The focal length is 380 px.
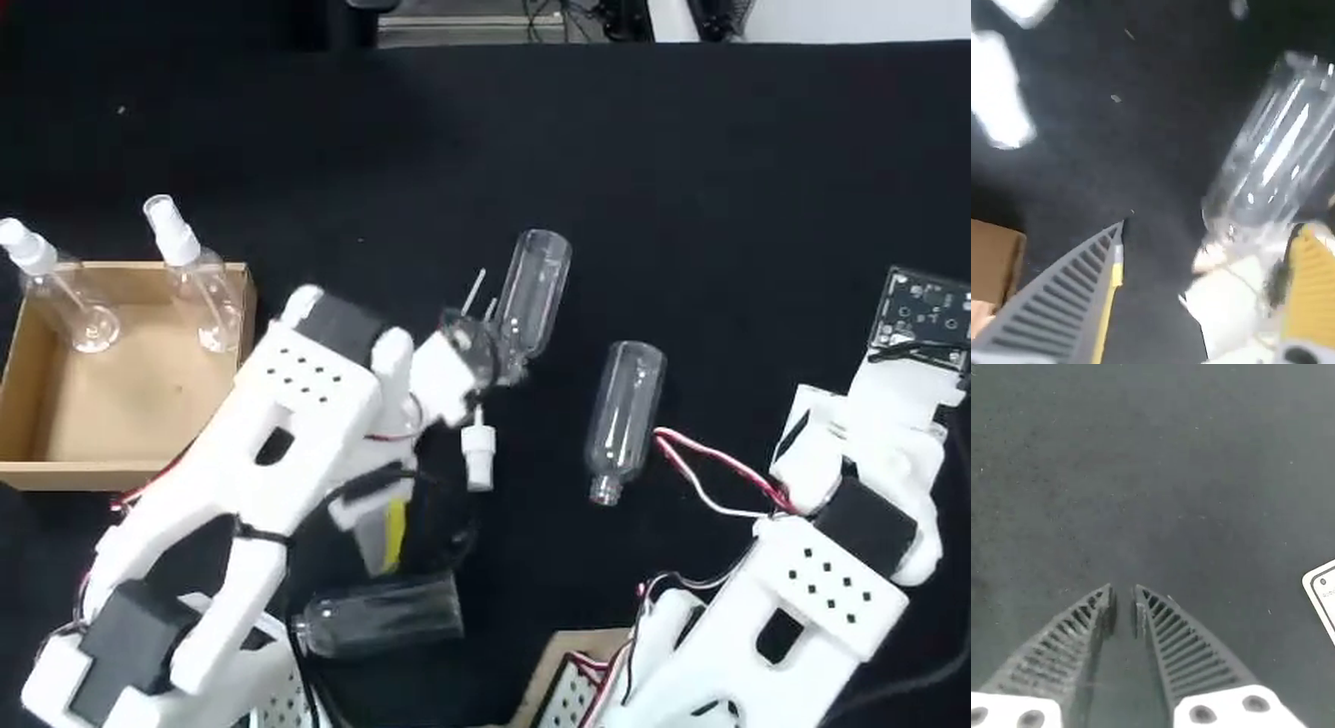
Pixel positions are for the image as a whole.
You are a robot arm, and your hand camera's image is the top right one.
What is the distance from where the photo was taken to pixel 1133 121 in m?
0.18

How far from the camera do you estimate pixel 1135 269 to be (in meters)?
0.24

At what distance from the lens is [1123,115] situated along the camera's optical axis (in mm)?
182

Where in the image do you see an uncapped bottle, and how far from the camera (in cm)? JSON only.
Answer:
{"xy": [1286, 144], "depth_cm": 19.7}

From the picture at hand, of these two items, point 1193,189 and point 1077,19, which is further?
point 1193,189

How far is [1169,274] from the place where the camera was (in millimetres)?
247

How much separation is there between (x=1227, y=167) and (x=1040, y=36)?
0.358ft

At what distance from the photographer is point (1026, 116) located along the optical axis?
0.18 metres

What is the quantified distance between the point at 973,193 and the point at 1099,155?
2.66 inches

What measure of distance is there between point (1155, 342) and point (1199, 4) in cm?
23.4

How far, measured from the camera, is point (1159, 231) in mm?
225

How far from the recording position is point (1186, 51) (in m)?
0.17

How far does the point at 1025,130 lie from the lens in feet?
0.60

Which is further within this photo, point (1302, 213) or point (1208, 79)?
point (1302, 213)

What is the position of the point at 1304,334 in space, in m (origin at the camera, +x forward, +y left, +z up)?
(0.083, -0.033, -0.033)

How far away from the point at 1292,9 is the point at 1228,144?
67 millimetres

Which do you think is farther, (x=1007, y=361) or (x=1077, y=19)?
(x=1077, y=19)

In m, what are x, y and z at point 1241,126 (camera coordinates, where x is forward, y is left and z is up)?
(0.189, -0.044, 0.027)
